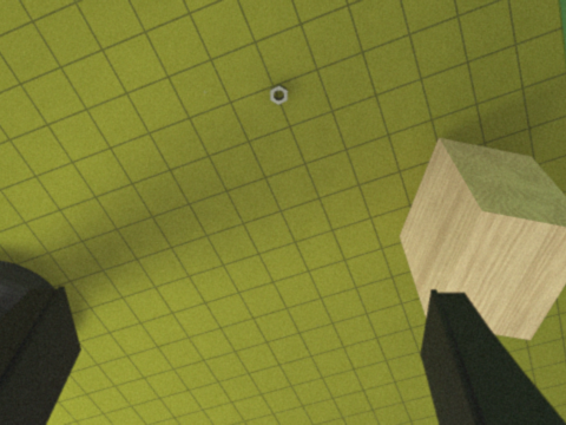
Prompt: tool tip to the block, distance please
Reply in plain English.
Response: Measured at the fingertips, my distance to the block is 191 mm.

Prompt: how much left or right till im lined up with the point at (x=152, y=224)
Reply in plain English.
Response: The lateral move that lines the hand up with the point at (x=152, y=224) is 85 mm left.

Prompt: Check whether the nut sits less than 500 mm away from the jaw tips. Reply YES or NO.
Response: YES.

